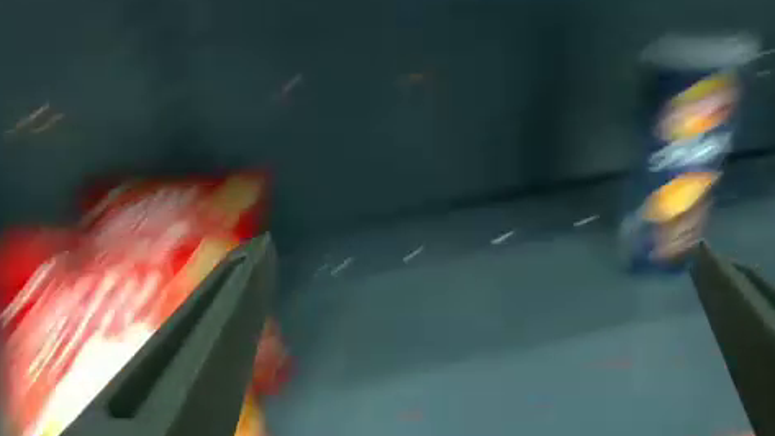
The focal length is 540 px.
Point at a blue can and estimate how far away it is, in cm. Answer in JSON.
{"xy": [690, 64], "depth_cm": 39.6}
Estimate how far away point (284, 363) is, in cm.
43.3
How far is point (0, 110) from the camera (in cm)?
39.9
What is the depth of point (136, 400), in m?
0.08
